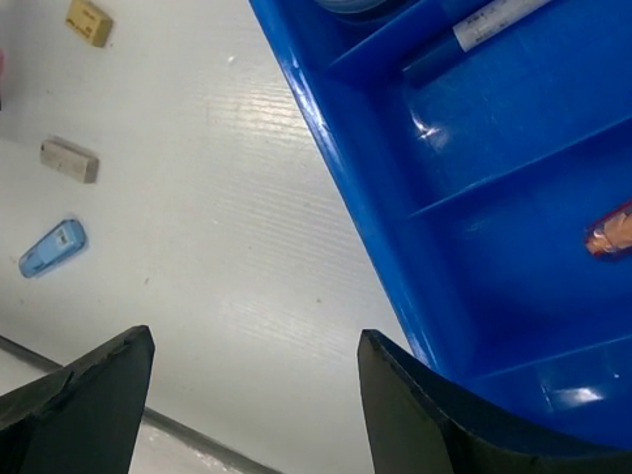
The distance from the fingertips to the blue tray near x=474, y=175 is 19 cm.
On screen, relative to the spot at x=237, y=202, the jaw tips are lower.
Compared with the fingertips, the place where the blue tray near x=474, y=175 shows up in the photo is higher.
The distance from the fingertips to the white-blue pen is 21 cm.
